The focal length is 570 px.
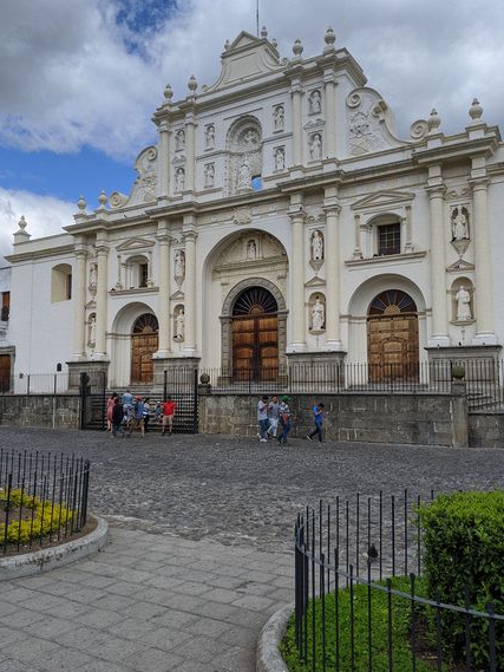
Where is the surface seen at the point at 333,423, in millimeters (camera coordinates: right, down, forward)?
(2387, 2559, 16688)

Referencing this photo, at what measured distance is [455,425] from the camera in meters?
14.7

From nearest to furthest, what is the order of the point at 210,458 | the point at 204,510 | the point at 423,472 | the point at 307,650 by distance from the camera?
the point at 307,650 → the point at 204,510 → the point at 423,472 → the point at 210,458

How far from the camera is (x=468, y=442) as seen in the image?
14.7 m

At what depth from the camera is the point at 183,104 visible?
83.9 ft

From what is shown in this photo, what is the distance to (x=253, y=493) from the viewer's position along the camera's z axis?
8860 mm

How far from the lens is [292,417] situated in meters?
17.5

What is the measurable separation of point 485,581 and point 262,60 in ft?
82.1

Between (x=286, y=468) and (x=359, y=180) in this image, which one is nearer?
(x=286, y=468)

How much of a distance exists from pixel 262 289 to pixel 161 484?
1525 centimetres

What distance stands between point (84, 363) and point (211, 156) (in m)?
11.0

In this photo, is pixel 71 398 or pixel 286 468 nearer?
pixel 286 468

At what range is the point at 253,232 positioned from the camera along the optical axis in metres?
24.0

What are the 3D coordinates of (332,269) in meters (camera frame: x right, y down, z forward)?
(2.98, -2.45, 21.10)

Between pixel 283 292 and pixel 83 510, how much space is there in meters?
17.7

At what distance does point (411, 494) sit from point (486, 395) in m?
10.00

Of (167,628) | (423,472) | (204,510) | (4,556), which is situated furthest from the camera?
(423,472)

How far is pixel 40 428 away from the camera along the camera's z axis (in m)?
22.4

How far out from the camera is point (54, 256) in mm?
29065

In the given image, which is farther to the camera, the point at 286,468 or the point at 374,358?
the point at 374,358

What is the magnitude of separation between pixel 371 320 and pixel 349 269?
2.04 meters

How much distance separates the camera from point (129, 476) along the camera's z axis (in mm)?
10548

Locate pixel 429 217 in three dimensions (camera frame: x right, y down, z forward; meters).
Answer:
(6.14, -4.10, 19.74)
